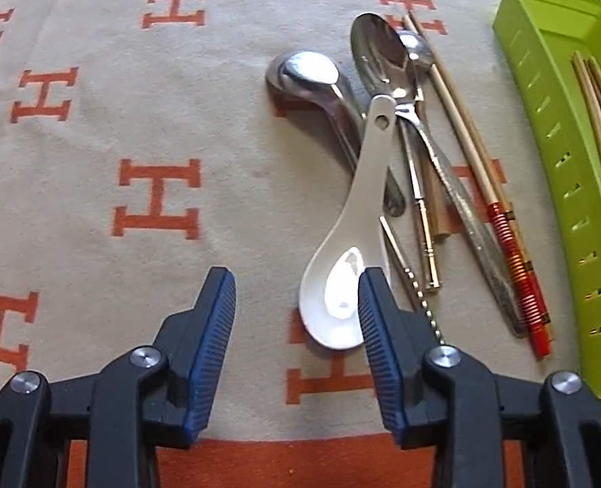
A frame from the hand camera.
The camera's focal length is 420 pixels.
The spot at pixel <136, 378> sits 0.08 m from the camera.
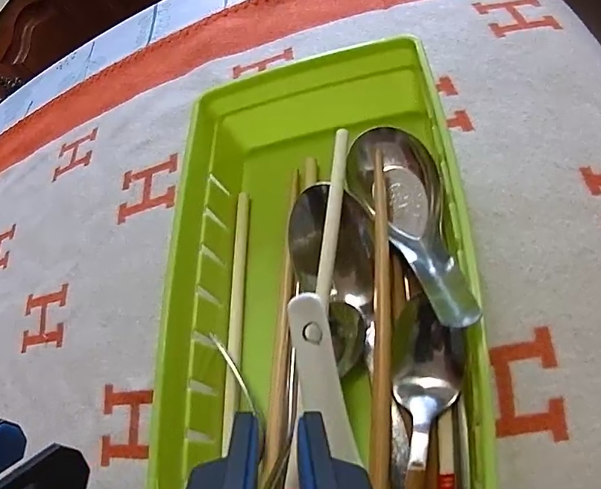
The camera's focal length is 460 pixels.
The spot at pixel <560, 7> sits 0.24 m from the camera.
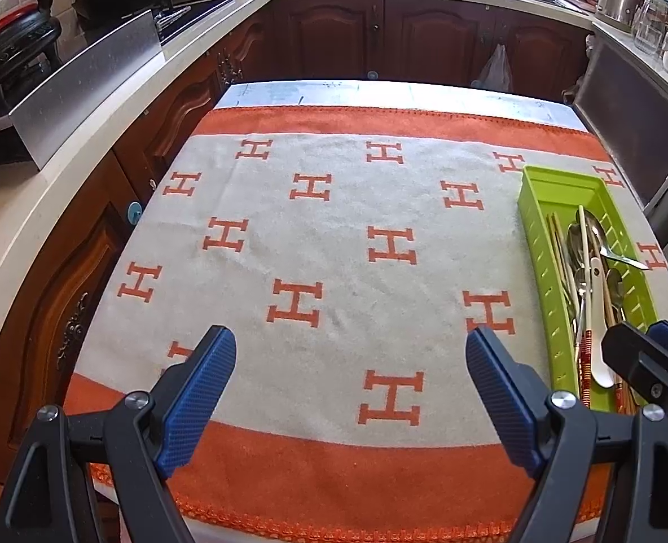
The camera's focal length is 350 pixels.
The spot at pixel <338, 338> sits 0.29 m from the camera.
